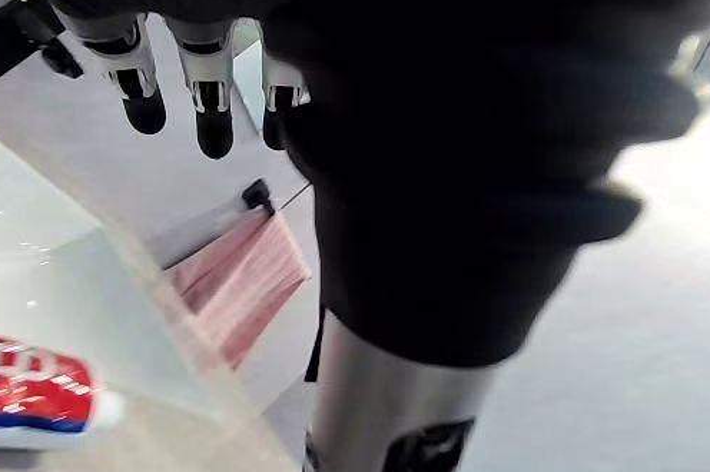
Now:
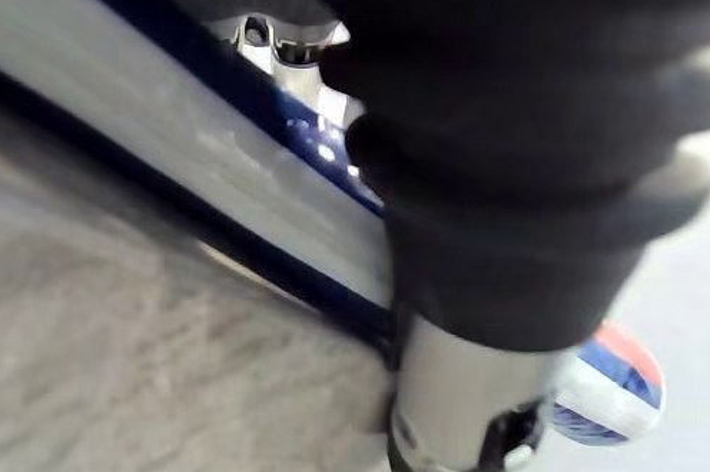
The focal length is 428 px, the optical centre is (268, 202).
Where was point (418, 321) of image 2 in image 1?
on the gripper
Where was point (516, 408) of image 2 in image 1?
on the gripper
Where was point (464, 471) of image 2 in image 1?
on the gripper
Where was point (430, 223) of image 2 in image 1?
moved
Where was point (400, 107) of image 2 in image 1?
on the gripper
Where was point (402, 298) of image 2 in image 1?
on the gripper
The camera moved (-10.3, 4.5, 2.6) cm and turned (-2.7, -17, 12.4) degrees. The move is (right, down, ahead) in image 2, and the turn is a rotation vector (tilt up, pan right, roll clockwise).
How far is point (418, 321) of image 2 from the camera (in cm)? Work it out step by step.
In image 1: it moves with the camera, so can't triangulate
Depth by eye ≈ 8.8 cm
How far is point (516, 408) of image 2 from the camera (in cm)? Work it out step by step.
In image 1: it moves with the camera, so can't triangulate
Depth by eye ≈ 8.9 cm
